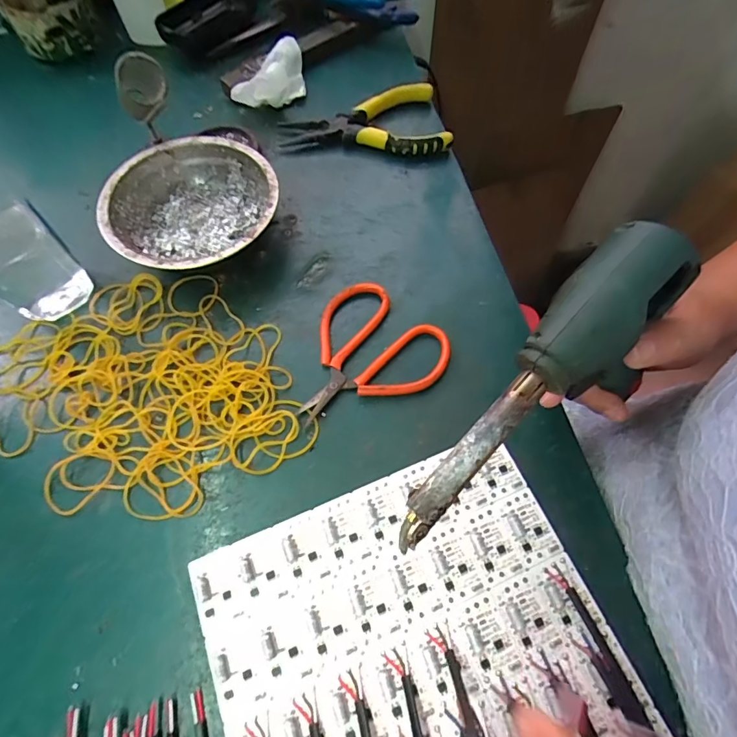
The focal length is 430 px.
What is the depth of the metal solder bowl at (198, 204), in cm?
33.6
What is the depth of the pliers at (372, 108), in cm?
38.7
